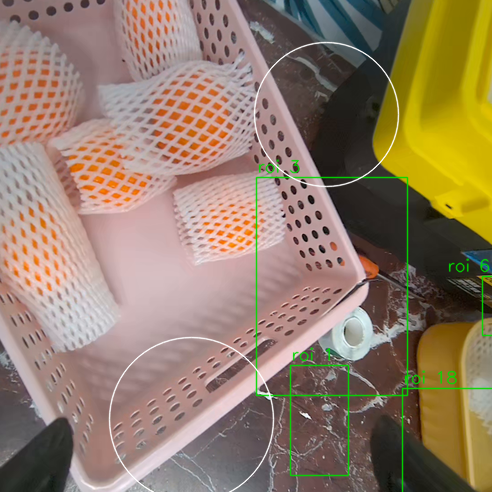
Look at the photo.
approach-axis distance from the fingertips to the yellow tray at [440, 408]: 170 millimeters
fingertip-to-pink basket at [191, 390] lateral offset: 23 millimeters left
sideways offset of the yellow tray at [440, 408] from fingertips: 247 millimeters right
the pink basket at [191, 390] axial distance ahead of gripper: 108 millimeters
